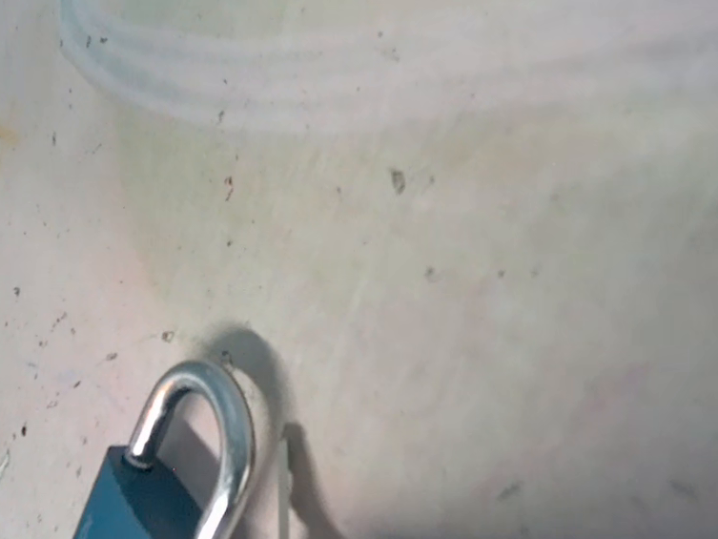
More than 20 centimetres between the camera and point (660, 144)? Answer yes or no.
no
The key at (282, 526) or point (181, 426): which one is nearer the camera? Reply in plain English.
The key at (282, 526) and point (181, 426) differ in depth, and the closer of them is the key at (282, 526).
